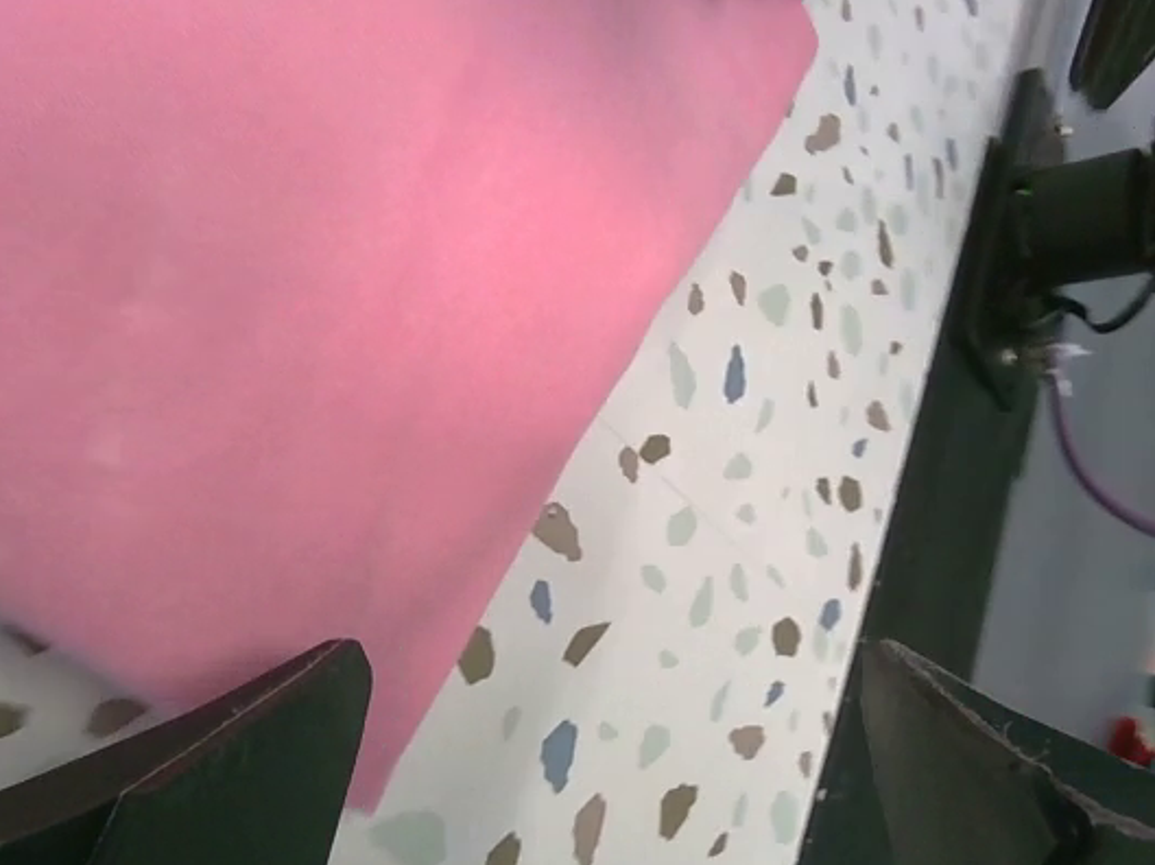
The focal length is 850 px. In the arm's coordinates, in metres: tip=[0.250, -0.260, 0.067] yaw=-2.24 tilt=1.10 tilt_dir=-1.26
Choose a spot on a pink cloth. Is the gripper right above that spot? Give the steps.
Pink cloth: pixel (311, 261)
Spot straight below the gripper: (432, 629)
Gap right in the picture ≈ -0.031 m
Gap up in the picture ≈ 0.072 m
Picture right, in the arm's axes = (cos(yaw), sin(yaw)) = (cos(-2.24), sin(-2.24)) = (-0.620, -0.784)
Picture up, in the arm's axes = (-sin(yaw), cos(yaw)) = (0.784, -0.620)
Move = gap right * picture right + gap up * picture up = -0.031 * (-0.620, -0.784) + 0.072 * (0.784, -0.620) = (0.076, -0.020) m
Target = tip + move = (0.250, -0.260) + (0.076, -0.020) = (0.326, -0.280) m
Length of the move = sqrt(0.076^2 + (-0.020)^2) = 0.079 m
Lined up (within 0.02 m)? 0.079 >= 0.02, so no
